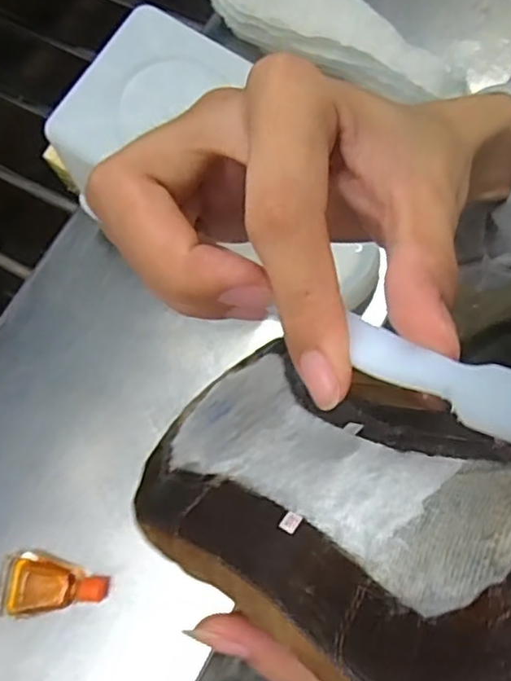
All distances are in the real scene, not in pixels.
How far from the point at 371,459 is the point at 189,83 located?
25.9 cm

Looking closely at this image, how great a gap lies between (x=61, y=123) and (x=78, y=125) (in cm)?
1.0

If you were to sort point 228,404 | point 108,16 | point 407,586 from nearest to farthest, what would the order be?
point 407,586 → point 228,404 → point 108,16

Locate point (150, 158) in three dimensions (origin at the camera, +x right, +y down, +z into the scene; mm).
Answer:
(-24, -45, 162)

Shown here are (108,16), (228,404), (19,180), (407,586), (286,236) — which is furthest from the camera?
(108,16)

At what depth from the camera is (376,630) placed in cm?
11.5

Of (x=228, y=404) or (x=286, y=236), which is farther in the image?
(x=228, y=404)

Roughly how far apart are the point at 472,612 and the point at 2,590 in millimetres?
364

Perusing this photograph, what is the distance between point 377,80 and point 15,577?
401 mm

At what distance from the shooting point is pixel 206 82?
1.146 feet

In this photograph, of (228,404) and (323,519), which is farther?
(228,404)

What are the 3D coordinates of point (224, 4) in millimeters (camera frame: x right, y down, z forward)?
(-19, -249, 478)

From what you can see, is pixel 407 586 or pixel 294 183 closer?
pixel 407 586

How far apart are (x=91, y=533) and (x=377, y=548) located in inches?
12.60

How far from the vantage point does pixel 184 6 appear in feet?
2.95

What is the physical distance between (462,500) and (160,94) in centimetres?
28.8

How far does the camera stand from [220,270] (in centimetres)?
15.7

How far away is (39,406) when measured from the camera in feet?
1.45

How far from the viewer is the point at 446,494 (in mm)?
130

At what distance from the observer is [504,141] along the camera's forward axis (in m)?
0.23

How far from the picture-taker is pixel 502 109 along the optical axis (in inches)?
8.95

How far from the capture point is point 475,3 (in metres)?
0.48

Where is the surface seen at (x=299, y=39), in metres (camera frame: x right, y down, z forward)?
(0.035, -0.215, 0.454)
